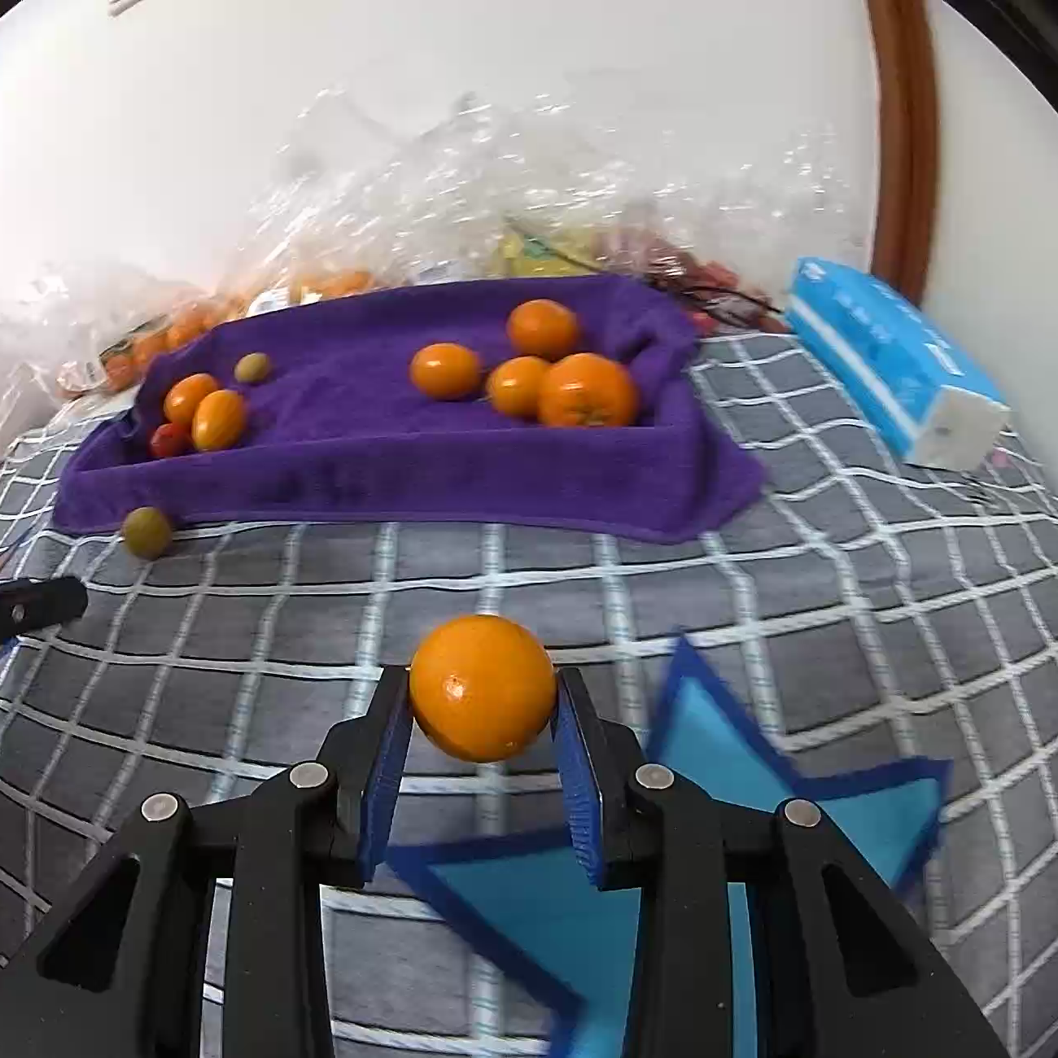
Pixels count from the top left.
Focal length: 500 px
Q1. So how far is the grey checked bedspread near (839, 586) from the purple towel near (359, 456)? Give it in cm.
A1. 18.7 centimeters

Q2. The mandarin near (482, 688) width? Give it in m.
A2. 0.032 meters

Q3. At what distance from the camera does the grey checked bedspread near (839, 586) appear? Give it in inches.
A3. 5.6 inches

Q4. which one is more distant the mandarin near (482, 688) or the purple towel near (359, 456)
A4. the purple towel

